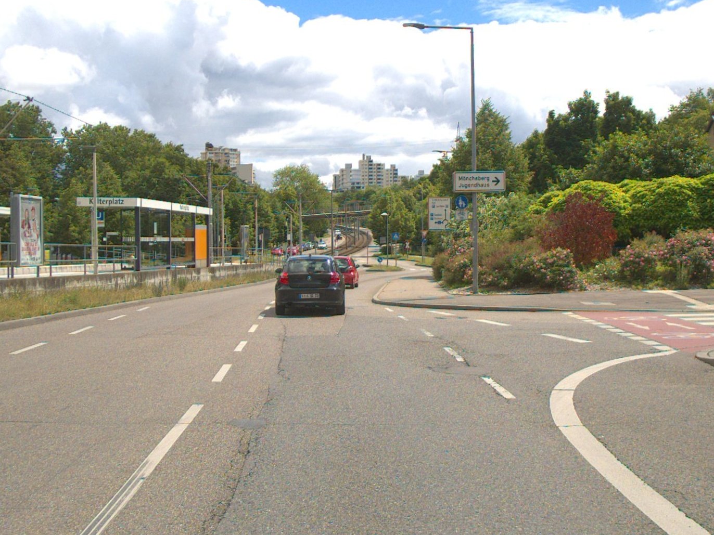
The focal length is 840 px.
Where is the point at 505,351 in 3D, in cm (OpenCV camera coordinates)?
(232, 125, 1326)

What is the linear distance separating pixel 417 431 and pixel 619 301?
16166 mm

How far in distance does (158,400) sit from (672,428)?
504 centimetres

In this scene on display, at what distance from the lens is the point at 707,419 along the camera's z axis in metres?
7.90

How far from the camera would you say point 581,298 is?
2328 cm

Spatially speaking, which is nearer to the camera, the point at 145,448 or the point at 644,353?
the point at 145,448

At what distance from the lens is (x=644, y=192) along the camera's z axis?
36.7 metres

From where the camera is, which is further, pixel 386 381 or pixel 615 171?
pixel 615 171

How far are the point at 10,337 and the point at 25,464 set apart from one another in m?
9.52

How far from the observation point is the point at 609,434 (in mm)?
7401

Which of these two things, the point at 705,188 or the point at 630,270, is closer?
the point at 630,270

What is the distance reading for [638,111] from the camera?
6652cm

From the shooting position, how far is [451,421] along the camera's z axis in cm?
798

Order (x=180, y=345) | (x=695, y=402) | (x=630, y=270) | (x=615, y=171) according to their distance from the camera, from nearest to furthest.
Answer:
(x=695, y=402) → (x=180, y=345) → (x=630, y=270) → (x=615, y=171)

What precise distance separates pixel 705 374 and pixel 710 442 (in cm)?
398

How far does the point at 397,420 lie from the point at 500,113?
156ft

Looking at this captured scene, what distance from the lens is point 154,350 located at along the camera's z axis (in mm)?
13201

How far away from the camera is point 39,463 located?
6188mm

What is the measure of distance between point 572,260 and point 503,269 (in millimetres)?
2306

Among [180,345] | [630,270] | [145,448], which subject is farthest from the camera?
[630,270]

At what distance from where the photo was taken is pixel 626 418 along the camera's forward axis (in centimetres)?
804

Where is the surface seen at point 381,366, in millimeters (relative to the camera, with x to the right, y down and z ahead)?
(331, 1309, 11618)

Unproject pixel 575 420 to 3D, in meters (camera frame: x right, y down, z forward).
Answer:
(2.07, 1.38, 8.01)
